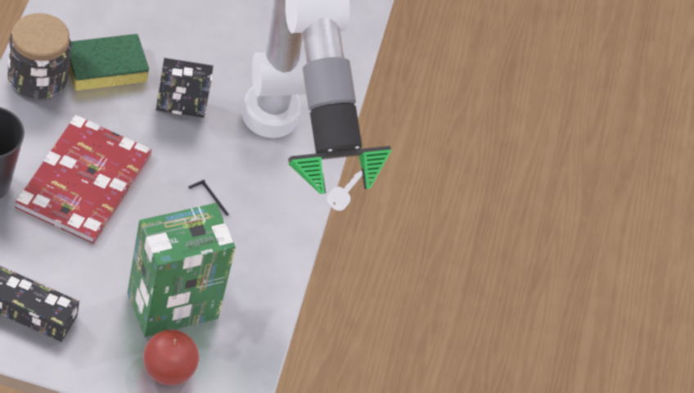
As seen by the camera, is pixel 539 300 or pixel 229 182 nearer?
pixel 229 182

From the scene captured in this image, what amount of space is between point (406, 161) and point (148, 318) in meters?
1.43

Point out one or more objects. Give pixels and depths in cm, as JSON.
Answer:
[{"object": "key", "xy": [341, 194], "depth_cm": 224.2}, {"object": "book", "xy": [83, 179], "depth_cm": 247.4}]

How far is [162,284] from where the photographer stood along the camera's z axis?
7.454 feet

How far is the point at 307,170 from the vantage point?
2.23 meters

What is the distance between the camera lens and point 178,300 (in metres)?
2.32

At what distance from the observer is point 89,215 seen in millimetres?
2442

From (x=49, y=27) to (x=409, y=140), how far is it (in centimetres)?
133.1

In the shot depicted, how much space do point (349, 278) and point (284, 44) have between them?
1085mm

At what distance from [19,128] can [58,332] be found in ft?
0.90

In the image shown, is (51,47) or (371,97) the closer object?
(51,47)

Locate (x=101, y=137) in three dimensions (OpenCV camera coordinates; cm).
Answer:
(-33.5, -8.1, 252.2)

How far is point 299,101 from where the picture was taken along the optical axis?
260.0 cm

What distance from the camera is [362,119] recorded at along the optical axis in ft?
12.25

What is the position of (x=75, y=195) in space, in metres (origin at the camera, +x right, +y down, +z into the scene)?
(-0.362, -0.002, 2.457)

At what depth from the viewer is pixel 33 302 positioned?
2.32 metres

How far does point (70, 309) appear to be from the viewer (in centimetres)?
232.3

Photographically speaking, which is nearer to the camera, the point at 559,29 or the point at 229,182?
the point at 229,182
